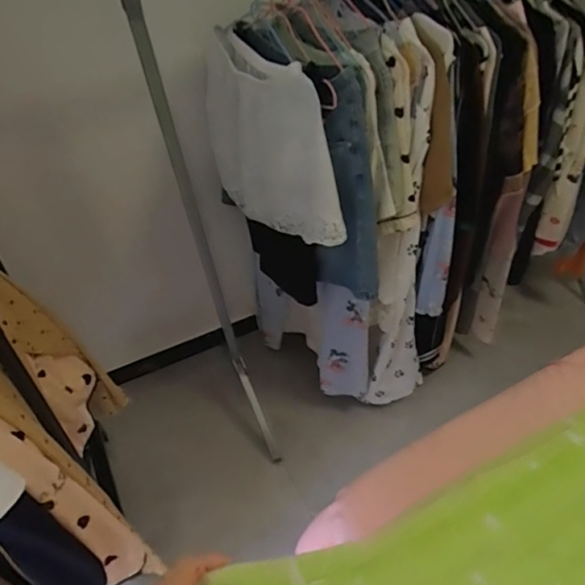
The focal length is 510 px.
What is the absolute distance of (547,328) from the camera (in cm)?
188.8

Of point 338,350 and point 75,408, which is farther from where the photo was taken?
point 338,350

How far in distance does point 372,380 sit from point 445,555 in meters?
0.79

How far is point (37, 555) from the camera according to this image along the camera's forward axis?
692 mm

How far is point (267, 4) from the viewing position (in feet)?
3.14

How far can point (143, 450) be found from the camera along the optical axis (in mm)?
1536

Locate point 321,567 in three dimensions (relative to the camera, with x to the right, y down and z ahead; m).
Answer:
(0.033, 0.318, 0.585)

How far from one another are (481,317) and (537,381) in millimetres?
625

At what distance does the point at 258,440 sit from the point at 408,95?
1.07 m

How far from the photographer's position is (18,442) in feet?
2.06

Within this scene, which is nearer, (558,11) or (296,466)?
(558,11)

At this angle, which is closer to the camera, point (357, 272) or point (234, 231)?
point (357, 272)

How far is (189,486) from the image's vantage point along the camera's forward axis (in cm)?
151.5

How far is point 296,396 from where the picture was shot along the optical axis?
167.9 centimetres

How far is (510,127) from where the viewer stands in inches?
43.14

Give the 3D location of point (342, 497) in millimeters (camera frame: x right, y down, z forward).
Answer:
(85, 348, 860)

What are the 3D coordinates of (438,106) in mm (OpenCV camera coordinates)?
(285, -362, 988)

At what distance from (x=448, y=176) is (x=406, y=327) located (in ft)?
1.44

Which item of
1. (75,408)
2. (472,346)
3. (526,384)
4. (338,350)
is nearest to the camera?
(526,384)

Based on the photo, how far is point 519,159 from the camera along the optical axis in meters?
1.14

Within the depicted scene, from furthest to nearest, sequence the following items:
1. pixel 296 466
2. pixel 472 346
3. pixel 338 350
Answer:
pixel 472 346
pixel 296 466
pixel 338 350

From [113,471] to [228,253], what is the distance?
2.463ft

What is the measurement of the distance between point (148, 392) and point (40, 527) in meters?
1.04
